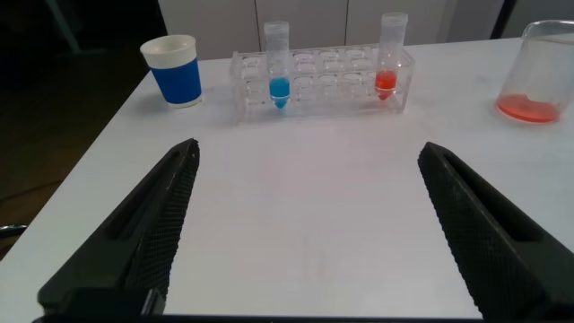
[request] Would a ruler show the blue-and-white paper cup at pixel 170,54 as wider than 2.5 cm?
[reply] Yes
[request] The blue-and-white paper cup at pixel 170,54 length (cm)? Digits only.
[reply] 10.7
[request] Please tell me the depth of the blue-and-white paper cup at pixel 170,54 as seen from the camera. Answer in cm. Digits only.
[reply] 39.5
